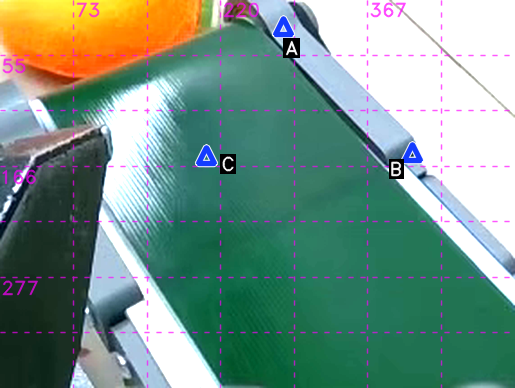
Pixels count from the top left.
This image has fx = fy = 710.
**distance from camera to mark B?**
From the viewpoint of this photo, mark B is 8.7 inches away.

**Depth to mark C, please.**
The distance between the camera and mark C comes out to 8.4 inches.

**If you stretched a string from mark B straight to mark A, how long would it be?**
A straight line from mark B to mark A would be 2.6 inches long.

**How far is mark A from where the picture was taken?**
The camera depth at mark A is 9.6 inches.

